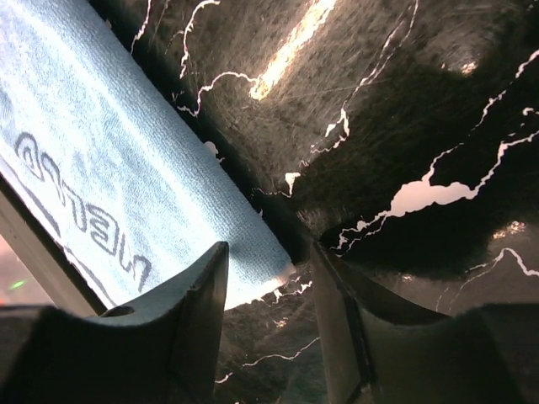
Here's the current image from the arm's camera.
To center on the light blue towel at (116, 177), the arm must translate left.
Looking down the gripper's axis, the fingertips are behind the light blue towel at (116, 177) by 64mm.
